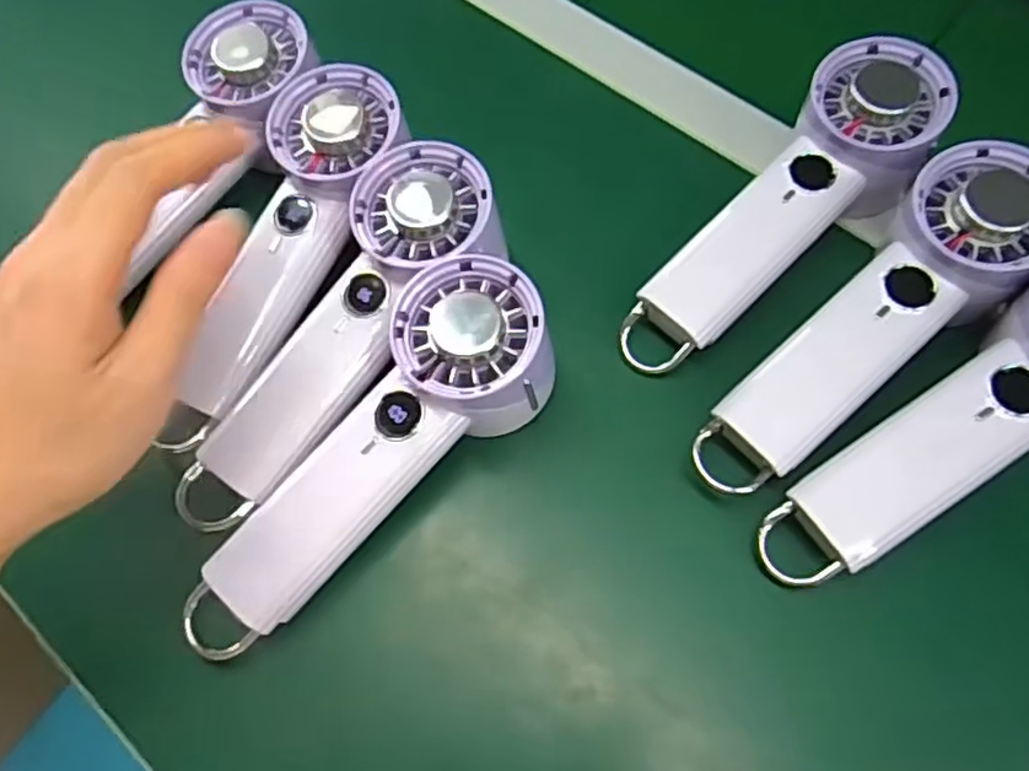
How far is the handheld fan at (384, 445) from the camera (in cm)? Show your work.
Endpoints: (502, 258), (208, 660)
Actual size ≈ 21.5 cm
Apparent size = √((502 - 208)² + (660 - 258)²) = 498 px
Focal length ≈ 770 px
Depth = focal length · actual size / apparent size = 770 · 21.5 / 498 = 33.2 cm
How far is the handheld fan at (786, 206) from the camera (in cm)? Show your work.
Endpoints: (920, 42), (655, 376)
Actual size ≈ 20.4 cm
Apparent size = √((920 - 655)² + (376 - 42)²) = 426 px
Depth = focal length · actual size / apparent size = 770 · 20.4 / 426 = 36.9 cm
